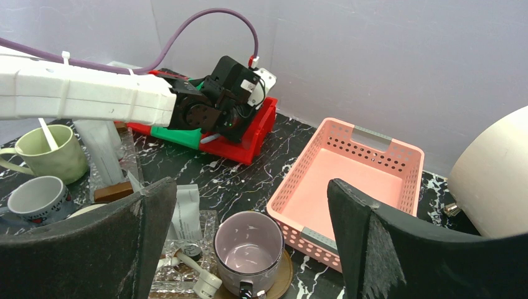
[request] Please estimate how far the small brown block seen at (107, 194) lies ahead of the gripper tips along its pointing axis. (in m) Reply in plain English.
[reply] The along-axis distance from the fingertips to the small brown block seen at (107, 194) works out to 0.139 m.
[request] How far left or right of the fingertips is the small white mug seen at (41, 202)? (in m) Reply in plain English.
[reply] The left-right offset of the small white mug seen at (41, 202) with respect to the end effector is 0.338 m left.
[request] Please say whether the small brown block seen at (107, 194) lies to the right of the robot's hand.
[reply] No.
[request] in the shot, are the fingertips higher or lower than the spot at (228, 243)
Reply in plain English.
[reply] In the shot, the fingertips appear higher than the spot at (228, 243).
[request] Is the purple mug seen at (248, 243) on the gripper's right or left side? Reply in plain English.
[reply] The purple mug seen at (248, 243) is positioned to the gripper's left.
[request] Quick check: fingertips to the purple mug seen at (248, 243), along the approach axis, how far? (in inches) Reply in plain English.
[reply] In the gripper's forward direction, the gap from the tips to the purple mug seen at (248, 243) measures 2.9 in.
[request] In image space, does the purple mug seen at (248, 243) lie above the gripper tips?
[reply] No.
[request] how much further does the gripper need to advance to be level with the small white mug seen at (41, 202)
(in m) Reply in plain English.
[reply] Only counting the approach direction, the small white mug seen at (41, 202) is forward of the fingertip plane by 0.129 m.
